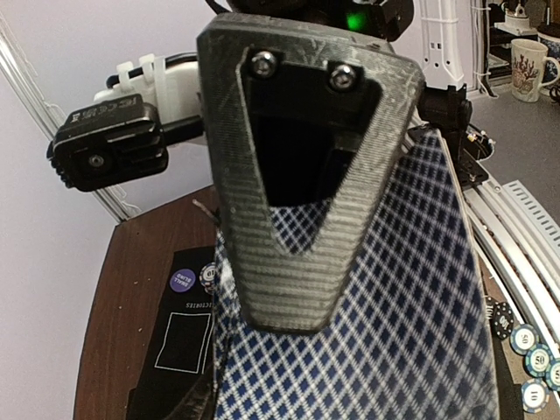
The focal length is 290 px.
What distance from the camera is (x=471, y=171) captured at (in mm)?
430

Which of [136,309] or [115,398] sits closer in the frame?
[115,398]

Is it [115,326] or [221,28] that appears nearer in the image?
[221,28]

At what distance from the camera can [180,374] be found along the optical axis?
13.62 inches

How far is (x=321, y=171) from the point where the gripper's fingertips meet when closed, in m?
0.071

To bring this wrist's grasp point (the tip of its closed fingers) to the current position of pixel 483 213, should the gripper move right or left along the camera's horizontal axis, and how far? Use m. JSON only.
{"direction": "right", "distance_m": 0.296}

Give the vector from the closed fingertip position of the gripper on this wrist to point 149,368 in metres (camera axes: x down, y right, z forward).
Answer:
(0.166, -0.204, 0.265)

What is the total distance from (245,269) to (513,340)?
35.3cm

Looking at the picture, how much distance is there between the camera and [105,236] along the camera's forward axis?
0.643 m

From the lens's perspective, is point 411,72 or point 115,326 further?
point 115,326

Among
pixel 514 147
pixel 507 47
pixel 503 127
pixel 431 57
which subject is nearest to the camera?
pixel 431 57

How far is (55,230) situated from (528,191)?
896mm

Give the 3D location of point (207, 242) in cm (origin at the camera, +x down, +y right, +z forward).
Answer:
(4.5, -14.8, 52.7)

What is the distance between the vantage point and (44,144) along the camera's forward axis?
1.662 ft

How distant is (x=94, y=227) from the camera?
619 millimetres

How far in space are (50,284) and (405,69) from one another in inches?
25.08

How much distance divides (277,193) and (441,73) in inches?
15.16

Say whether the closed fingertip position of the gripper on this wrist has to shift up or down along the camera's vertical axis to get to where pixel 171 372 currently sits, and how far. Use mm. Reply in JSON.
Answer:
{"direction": "down", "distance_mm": 162}

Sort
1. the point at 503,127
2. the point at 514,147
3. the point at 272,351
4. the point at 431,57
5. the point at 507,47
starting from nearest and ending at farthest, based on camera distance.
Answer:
1. the point at 272,351
2. the point at 431,57
3. the point at 514,147
4. the point at 503,127
5. the point at 507,47

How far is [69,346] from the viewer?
418 mm

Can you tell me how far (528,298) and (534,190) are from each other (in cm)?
20.1

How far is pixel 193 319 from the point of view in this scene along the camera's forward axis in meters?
0.411

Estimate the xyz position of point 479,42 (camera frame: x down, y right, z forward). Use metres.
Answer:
(-0.419, 0.453, 0.513)

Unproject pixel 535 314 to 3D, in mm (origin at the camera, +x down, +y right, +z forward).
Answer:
(118, 303, 259)

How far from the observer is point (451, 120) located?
1.262 ft

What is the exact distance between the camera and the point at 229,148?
0.070 meters

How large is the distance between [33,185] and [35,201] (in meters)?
0.036
